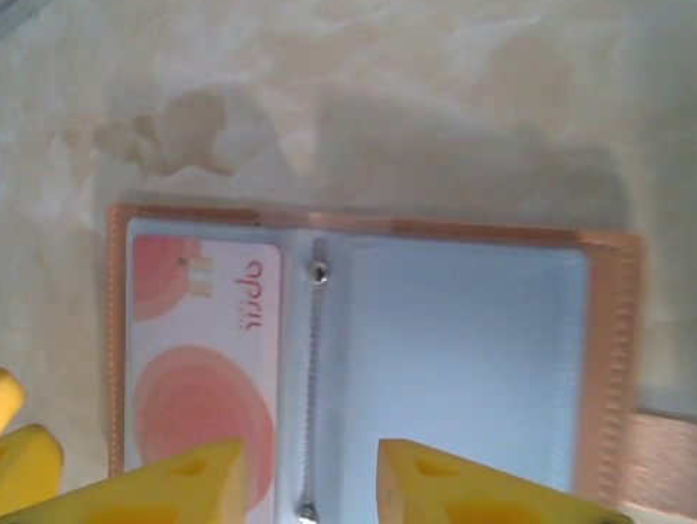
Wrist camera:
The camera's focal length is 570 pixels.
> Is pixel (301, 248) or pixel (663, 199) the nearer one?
pixel (663, 199)
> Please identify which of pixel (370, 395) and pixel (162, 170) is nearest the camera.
pixel (370, 395)
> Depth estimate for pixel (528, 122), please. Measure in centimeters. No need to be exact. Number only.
14
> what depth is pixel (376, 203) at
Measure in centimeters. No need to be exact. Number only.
16
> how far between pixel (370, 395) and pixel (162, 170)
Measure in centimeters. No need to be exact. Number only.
10
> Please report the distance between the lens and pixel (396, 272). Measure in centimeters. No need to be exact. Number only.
15
